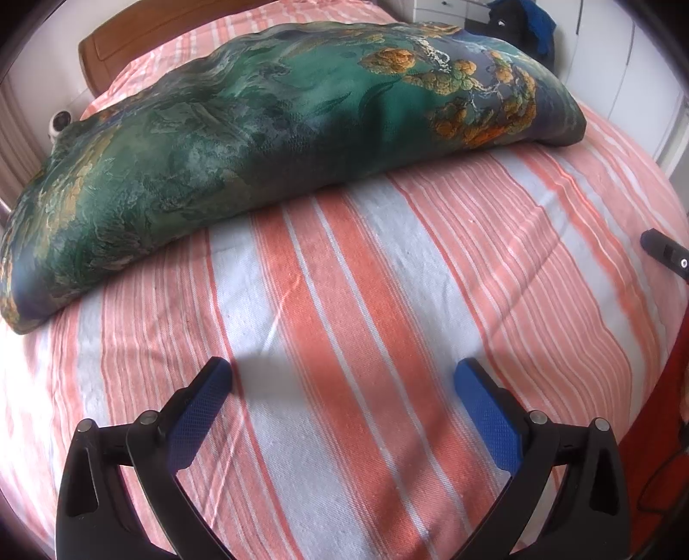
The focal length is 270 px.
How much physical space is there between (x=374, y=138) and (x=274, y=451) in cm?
16.4

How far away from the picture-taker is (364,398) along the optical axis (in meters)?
0.111

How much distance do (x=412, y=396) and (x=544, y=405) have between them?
83 mm

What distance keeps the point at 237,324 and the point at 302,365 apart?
0.127 ft

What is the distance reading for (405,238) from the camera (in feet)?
0.491

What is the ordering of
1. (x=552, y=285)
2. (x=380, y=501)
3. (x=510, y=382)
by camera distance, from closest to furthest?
1. (x=380, y=501)
2. (x=510, y=382)
3. (x=552, y=285)

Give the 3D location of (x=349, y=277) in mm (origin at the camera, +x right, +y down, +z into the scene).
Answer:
(3, -6, 137)

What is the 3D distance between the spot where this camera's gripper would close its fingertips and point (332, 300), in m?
0.029

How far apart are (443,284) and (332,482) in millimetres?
113

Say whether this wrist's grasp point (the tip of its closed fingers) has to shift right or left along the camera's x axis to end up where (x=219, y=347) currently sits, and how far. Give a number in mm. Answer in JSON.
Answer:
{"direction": "left", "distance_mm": 61}

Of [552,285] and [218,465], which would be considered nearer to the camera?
[218,465]

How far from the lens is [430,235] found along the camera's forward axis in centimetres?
15.1

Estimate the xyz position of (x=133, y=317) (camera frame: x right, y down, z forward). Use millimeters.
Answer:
(-127, 17, 123)

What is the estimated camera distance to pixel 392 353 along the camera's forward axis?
0.120 metres

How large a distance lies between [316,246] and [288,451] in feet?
0.348

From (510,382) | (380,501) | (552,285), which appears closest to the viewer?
(380,501)

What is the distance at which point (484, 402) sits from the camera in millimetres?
84

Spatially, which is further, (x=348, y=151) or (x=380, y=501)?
(x=348, y=151)

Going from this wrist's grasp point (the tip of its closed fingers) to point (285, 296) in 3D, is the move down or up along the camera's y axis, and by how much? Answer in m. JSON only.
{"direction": "up", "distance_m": 0.031}

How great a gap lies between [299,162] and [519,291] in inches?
5.79

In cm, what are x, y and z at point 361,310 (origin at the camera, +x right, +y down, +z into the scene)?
(0.9, 1.1, 12.9)

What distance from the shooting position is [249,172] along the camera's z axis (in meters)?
0.117

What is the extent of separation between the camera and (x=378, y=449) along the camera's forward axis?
10.0cm

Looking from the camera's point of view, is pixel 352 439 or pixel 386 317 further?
pixel 386 317

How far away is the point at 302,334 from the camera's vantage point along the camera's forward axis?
0.406 feet

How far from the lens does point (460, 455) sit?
9.7 centimetres

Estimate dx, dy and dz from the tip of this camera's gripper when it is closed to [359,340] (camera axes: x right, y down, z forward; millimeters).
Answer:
(8, -11, -7)
